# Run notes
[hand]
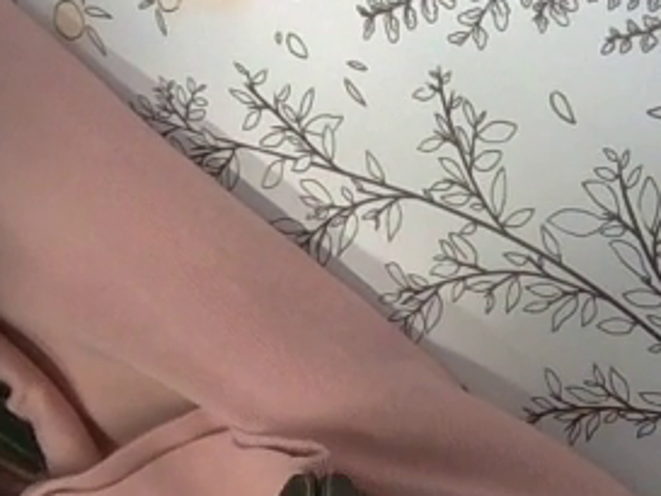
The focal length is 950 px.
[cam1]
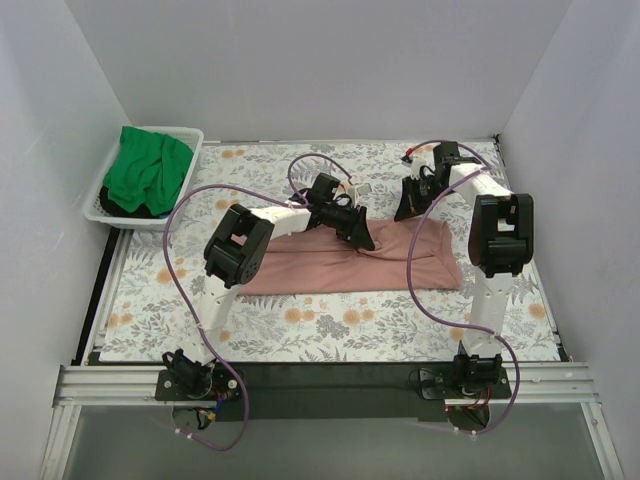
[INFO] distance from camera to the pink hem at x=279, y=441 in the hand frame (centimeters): 16.8
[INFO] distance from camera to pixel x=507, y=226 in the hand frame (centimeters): 15.9
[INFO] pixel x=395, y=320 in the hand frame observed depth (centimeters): 17.5
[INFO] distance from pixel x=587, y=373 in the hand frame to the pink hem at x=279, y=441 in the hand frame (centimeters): 5.5
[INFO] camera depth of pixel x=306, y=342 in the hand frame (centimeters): 16.7
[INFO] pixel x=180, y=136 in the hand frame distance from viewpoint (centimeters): 19.3
